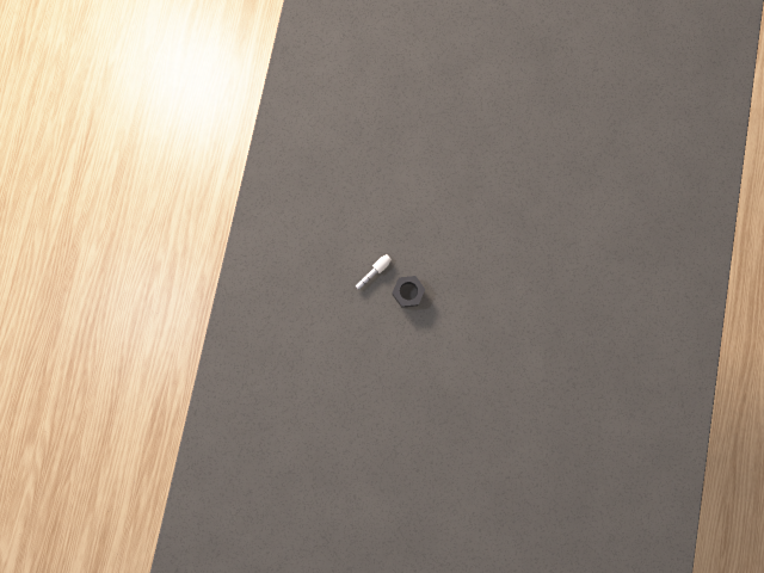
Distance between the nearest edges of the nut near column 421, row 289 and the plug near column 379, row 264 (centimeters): 1.9 cm
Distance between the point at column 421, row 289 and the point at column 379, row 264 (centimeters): 5.6 cm
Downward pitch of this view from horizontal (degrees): 82°
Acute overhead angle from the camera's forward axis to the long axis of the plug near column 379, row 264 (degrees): 44°
